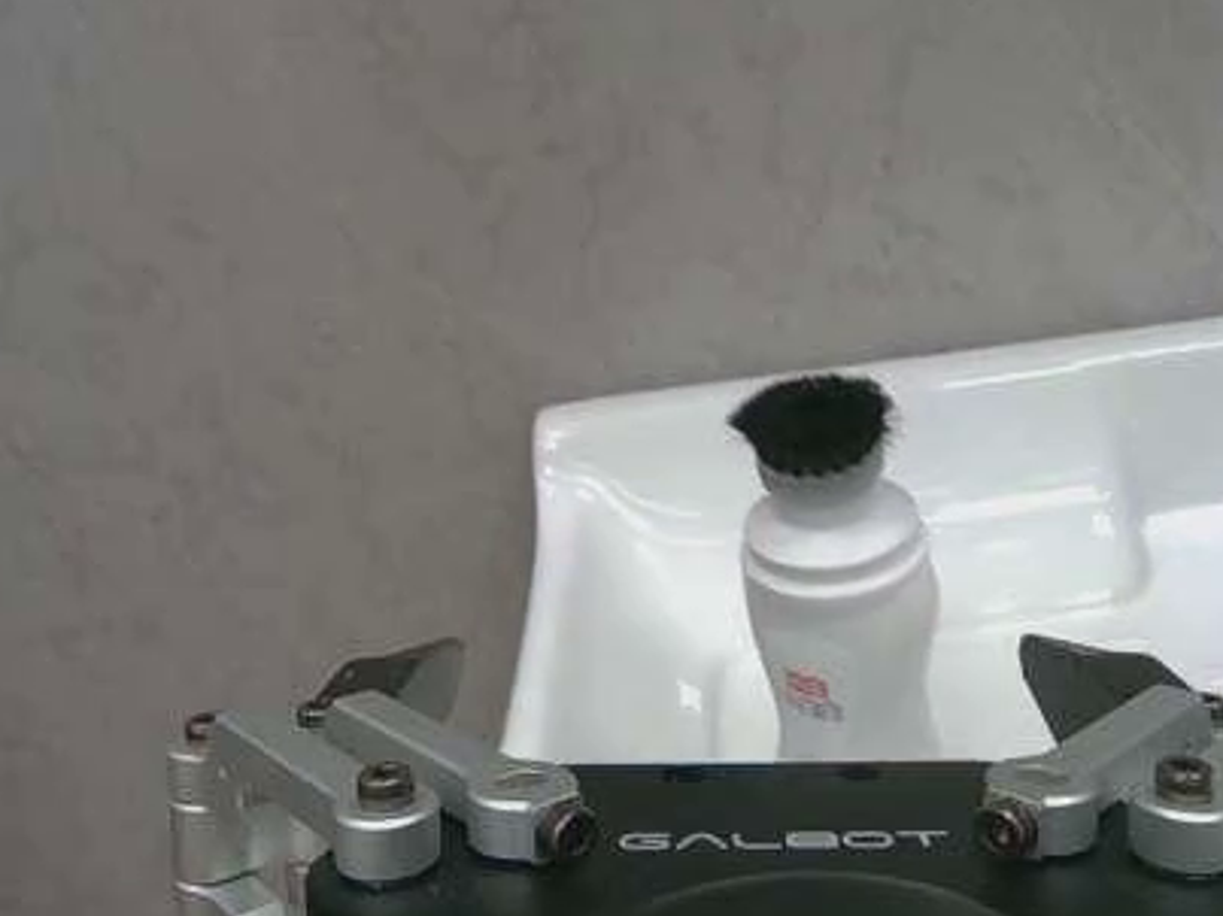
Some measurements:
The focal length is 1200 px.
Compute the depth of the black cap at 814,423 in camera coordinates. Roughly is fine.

10 in

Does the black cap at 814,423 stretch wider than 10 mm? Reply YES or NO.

YES

